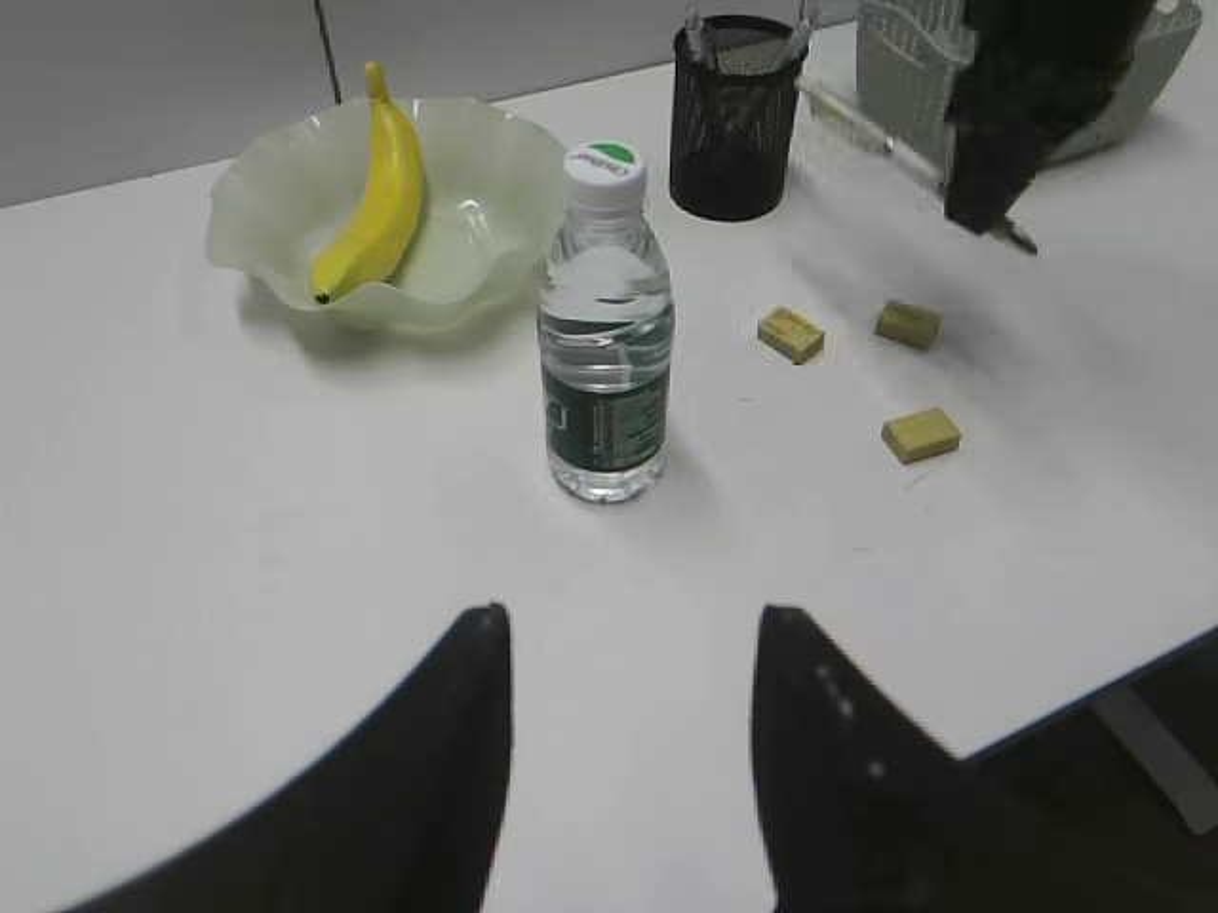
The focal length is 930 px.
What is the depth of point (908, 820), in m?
0.073
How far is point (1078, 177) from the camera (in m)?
0.646
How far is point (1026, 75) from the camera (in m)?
0.372
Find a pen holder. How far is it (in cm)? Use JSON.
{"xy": [739, 118], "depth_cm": 56.1}
